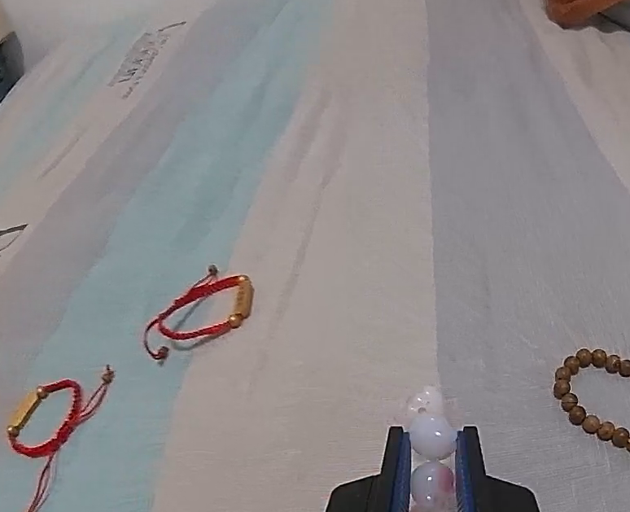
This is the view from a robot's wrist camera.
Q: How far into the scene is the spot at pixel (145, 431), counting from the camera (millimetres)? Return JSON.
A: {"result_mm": 268}
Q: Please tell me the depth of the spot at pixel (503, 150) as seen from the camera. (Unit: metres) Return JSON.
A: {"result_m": 0.393}
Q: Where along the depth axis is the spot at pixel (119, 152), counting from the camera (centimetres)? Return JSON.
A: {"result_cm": 60.3}
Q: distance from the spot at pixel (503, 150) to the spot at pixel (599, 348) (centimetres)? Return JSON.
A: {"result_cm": 21.6}
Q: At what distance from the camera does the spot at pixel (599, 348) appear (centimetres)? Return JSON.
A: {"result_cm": 22.7}
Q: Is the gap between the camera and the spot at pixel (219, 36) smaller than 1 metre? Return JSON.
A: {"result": true}
